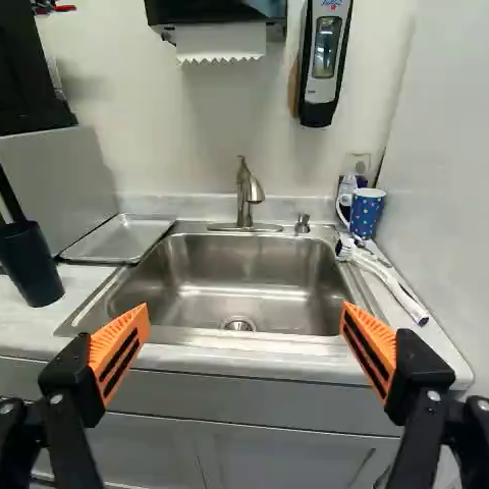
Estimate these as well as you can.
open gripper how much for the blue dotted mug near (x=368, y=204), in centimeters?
roughly 7.8cm
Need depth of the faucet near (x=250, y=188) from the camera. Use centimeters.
roughly 75.4cm
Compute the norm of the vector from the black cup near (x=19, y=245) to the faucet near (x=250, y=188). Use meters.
roughly 0.565m
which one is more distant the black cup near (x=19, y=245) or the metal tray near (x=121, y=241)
the metal tray
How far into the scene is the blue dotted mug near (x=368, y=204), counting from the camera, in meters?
roughly 0.682m
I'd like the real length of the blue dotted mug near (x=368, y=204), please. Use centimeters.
roughly 13.5cm
